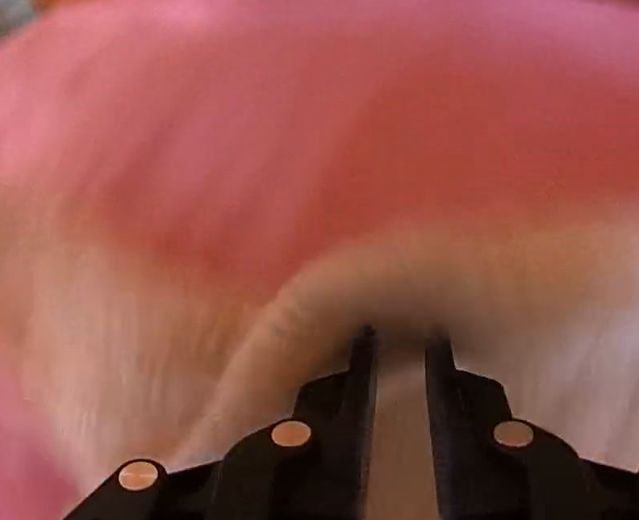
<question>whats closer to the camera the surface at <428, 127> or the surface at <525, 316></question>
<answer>The surface at <525, 316></answer>
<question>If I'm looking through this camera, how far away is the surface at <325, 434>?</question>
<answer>7.9 cm</answer>
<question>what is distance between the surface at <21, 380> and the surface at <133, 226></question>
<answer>8.6 cm</answer>
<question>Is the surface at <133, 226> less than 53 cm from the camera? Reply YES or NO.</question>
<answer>YES</answer>
